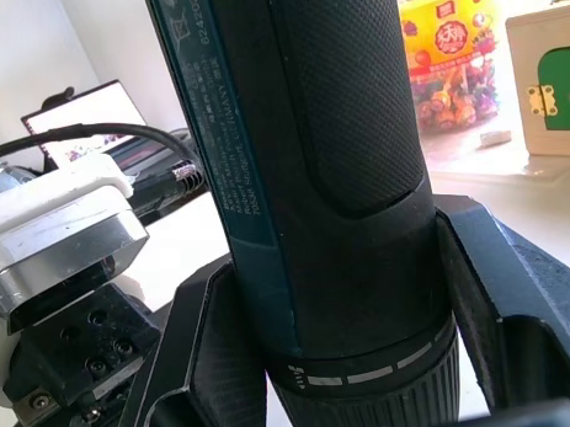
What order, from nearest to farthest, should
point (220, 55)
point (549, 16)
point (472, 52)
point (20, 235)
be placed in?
point (220, 55) → point (20, 235) → point (549, 16) → point (472, 52)

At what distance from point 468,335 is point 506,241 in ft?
0.05

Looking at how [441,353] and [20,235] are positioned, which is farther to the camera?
[20,235]

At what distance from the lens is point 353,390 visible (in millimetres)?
79

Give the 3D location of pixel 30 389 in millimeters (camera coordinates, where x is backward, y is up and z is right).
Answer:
(-169, -62, -90)

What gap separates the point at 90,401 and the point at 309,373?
11.5 centimetres

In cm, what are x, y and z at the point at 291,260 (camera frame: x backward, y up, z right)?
(-7.1, -0.7, 0.1)

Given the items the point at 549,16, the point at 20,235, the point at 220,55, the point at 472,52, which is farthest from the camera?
the point at 472,52

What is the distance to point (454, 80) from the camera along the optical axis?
0.57 metres

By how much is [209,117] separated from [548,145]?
470 mm

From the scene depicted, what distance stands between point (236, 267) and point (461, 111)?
0.57 meters

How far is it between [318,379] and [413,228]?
3.0 cm

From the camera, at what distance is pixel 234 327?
0.260 feet

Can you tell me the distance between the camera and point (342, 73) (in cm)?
6.4

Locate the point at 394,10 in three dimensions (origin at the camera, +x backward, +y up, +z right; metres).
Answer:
(-0.068, 0.029, 0.016)

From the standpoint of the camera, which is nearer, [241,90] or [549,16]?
[241,90]

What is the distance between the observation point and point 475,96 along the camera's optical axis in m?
0.58

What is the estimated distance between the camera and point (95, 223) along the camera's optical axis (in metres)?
0.14

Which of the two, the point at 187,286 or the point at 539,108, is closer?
the point at 187,286

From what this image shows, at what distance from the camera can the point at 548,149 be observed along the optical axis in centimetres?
45.6

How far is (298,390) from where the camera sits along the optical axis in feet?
0.27

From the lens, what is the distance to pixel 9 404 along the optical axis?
0.584ft

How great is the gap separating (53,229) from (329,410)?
87mm
